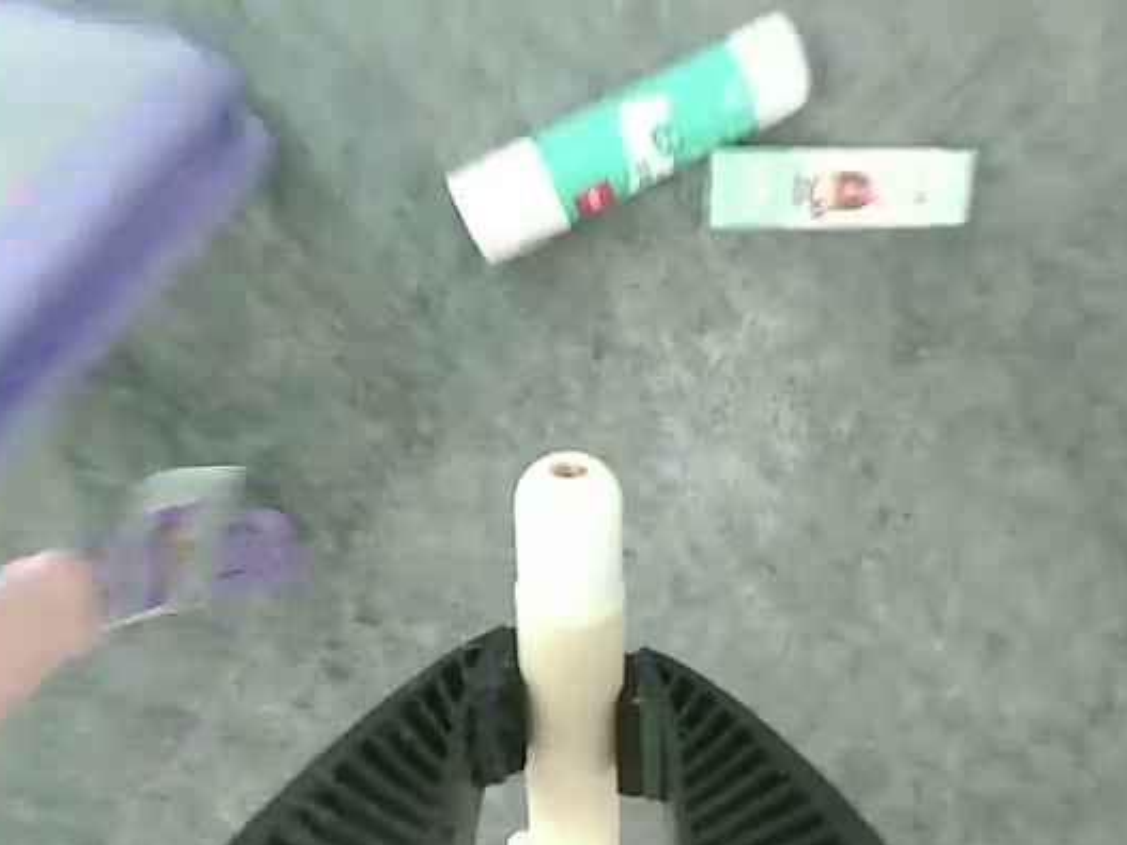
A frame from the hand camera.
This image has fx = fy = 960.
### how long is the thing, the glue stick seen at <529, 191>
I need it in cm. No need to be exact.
8 cm

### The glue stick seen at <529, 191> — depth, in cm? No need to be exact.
21 cm

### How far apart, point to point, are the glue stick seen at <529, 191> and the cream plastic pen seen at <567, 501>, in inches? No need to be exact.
5 in

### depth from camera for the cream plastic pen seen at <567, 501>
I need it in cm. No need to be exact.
11 cm

